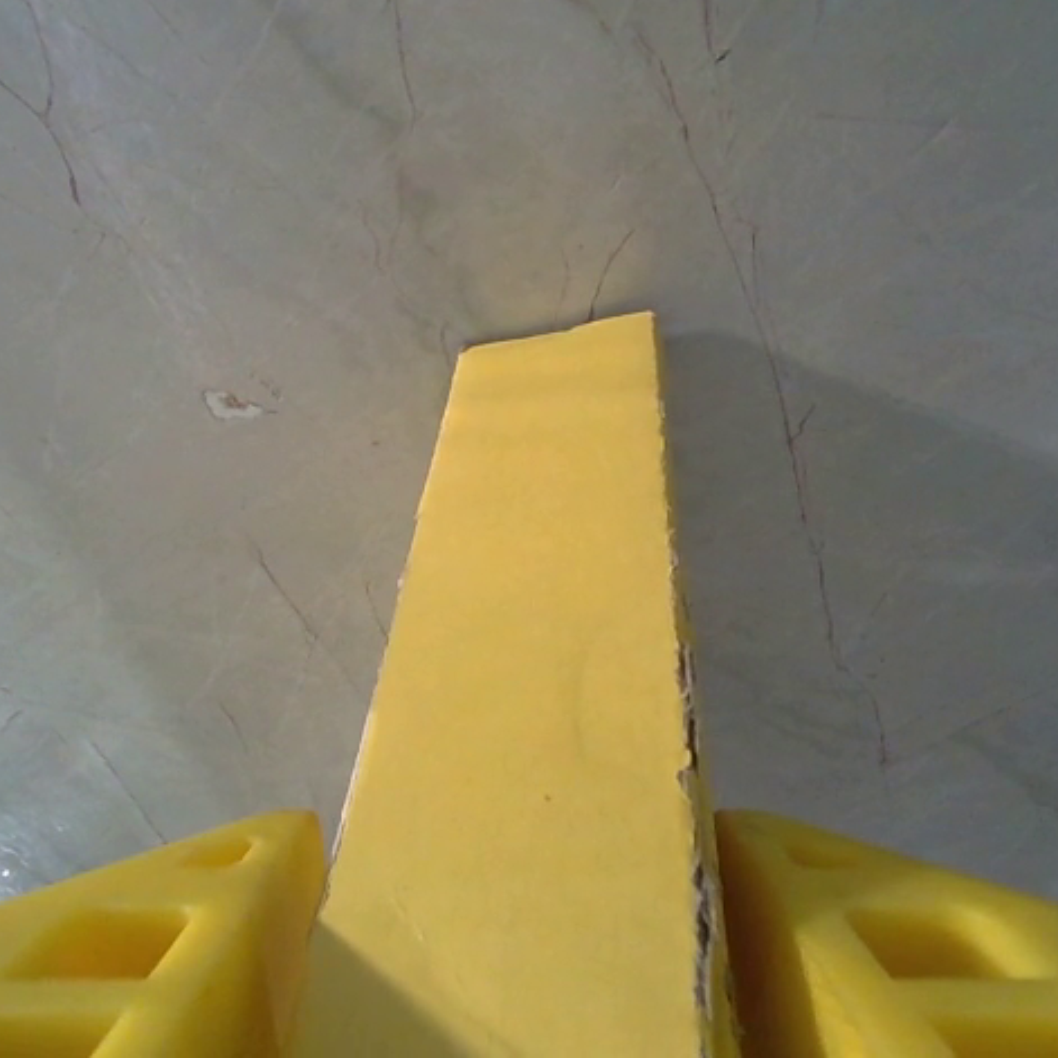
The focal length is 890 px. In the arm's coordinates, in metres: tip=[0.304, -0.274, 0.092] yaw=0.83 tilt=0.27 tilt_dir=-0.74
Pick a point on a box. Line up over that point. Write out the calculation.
Box: pixel (533, 654)
Spot straight below the gripper: (511, 441)
Error right in the image: about 0.002 m
Error up in the image: about 0.020 m, ignoring height (the point only appears below the landing spot because of the viewpoint)
Image right, in the arm's axes = (cos(yaw), sin(yaw)) = (cos(0.83), sin(0.83)) = (0.675, 0.738)
Image up, in the arm's axes = (-sin(yaw), cos(yaw)) = (-0.738, 0.675)
Move = error right * image right + error up * image up = 0.002 * (0.675, 0.738) + 0.020 * (-0.738, 0.675) = (-0.013, 0.015) m
Target = tip + move = (0.304, -0.274) + (-0.013, 0.015) = (0.291, -0.259) m
Distance to move = sqrt((-0.013)^2 + 0.015^2) = 0.01985 m
Already lined up (within 0.02 m)? 0.01985 < 0.02, so yes
